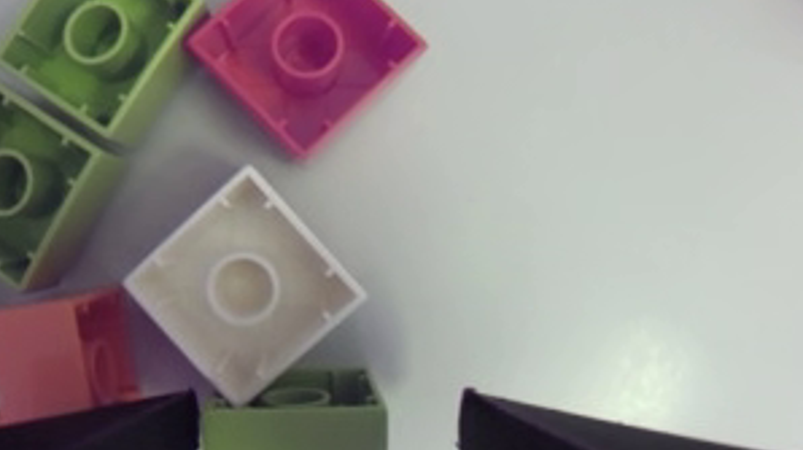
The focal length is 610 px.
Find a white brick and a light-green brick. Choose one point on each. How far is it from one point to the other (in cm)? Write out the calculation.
White brick: pixel (246, 286), depth ≈ 10.9 cm
Light-green brick: pixel (295, 445), depth ≈ 10.1 cm
Difference in the image plane ≈ 2.8 cm
Depth difference = 10.9 − 10.1 = 0.8 cm
Distance = √(difference in the image plane² + depth difference²) = √(2.8² + 0.8²) = 2.9 cm
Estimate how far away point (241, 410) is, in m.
0.103
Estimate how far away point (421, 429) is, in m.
0.132
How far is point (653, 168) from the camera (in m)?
0.133
